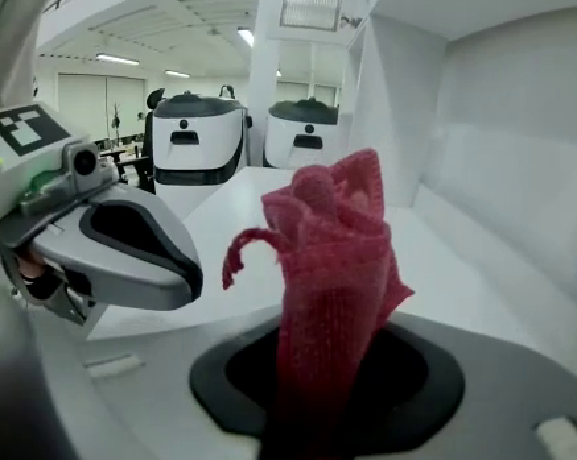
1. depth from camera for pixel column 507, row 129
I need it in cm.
Around 19.4 centimeters.
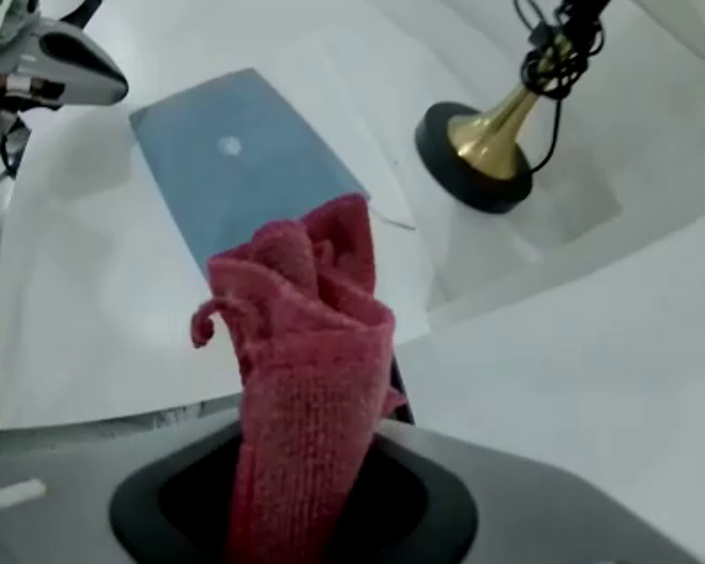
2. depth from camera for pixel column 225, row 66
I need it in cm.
Around 25.0 centimeters.
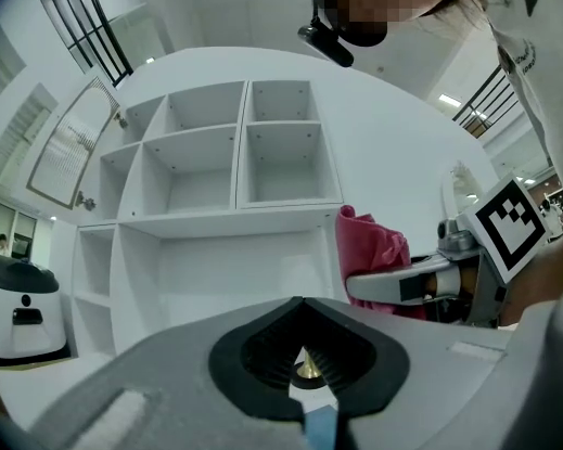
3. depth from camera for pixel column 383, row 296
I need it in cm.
Around 12.4 centimeters.
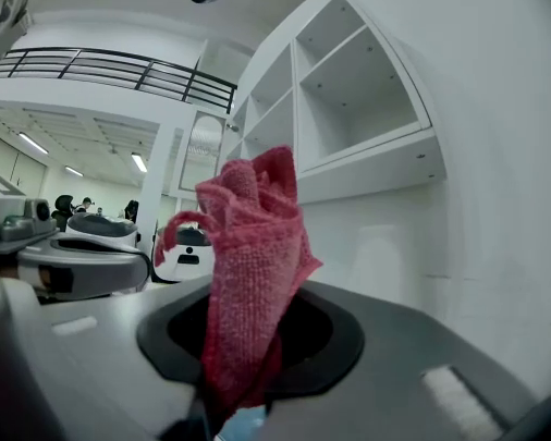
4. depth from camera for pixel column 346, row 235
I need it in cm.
Around 52.9 centimeters.
